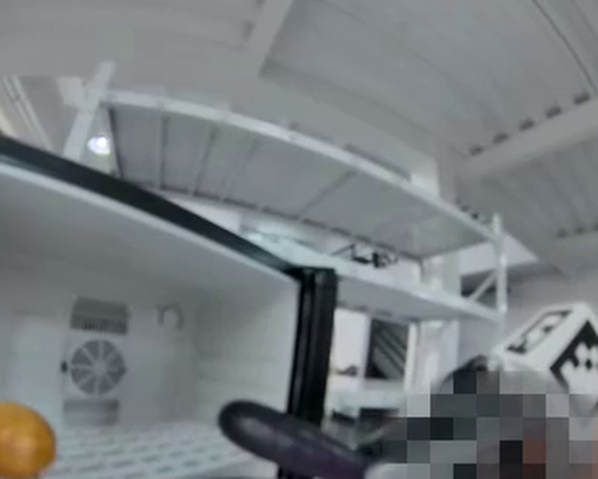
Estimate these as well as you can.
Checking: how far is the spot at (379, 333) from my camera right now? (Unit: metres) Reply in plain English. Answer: 3.85 m from the camera.
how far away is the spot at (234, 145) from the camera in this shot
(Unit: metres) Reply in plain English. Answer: The camera is 1.10 m from the spot at (234, 145).
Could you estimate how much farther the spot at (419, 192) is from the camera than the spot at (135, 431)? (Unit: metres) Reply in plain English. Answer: That's about 1.03 m.
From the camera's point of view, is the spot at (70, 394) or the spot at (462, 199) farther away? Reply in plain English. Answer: That's the spot at (462, 199).
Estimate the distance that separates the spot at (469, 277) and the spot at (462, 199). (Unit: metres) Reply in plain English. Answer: I get 1.61 m.
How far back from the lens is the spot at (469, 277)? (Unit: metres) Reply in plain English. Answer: 3.97 m, roughly.
